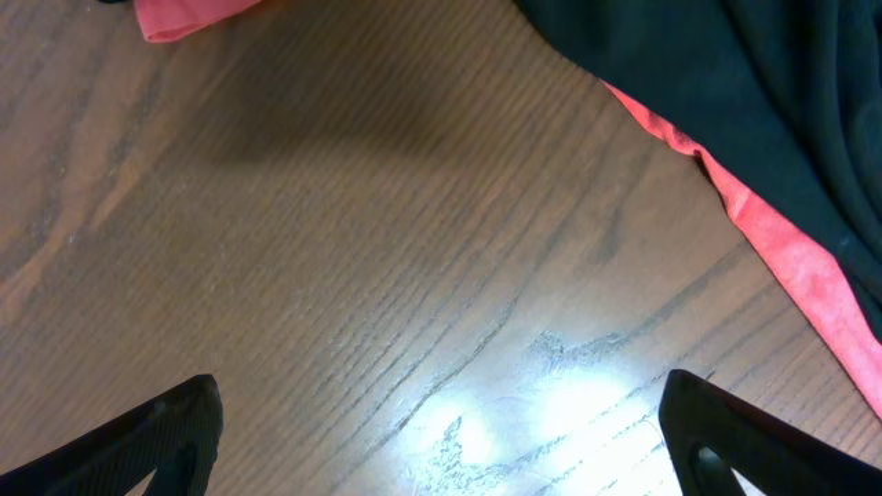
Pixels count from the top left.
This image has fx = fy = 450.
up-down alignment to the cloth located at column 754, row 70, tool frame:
6.1 centimetres up.
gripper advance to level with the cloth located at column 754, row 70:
12.3 centimetres.
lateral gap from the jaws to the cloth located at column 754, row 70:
12.9 centimetres to the right.
